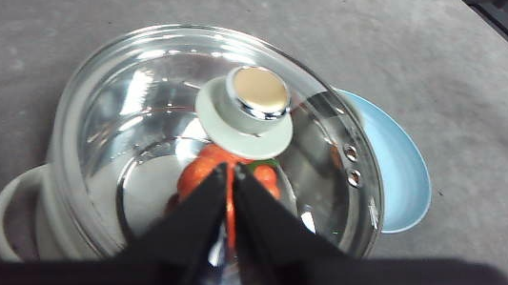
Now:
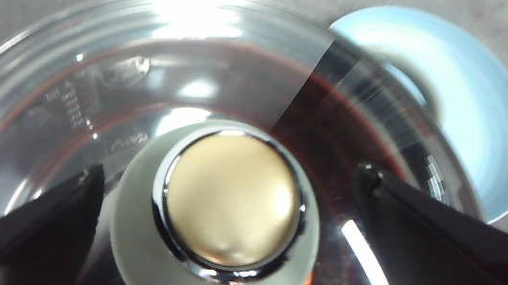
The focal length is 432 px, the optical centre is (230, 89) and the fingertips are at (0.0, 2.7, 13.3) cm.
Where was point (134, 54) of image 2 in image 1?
[190, 60]
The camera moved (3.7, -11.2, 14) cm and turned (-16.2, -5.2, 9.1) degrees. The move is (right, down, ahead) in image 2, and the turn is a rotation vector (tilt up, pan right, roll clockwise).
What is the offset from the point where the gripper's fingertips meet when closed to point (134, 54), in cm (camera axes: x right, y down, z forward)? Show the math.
Match in image 1: (190, 60)
Lens distortion: small
With the camera's turn undone = (190, 60) rotated by (16.2, 5.2, -9.1) degrees = (214, -64)
Parallax in y = -64 − 54 = -118 px
Pixels from centre = -64 − 89 = -153 px
Depth = (focal length × move down − pixels from centre × move ahead) / parallax = (432 × (-11.2) − (-153) × 14) / (-118) = (-4838.4 − (-2142)) / (-118) = -2696.4 / (-118) = 22.9 cm
Right of the camera = (x − centre x) × depth / focal length = (134 − 230) × 22.9 / 432 = -5.1 cm
Down from the camera = (y − centre y) × depth / focal length = (54 − 89) × 22.9 / 432 = -1.9 cm
From the fingertips = (right, down, depth) − fingertips = (-5.1, -1.9, 22.9) − (0.0, 2.7, 13.3) = (-5.1, -4.6, 9.6) cm
Between the fingers? no
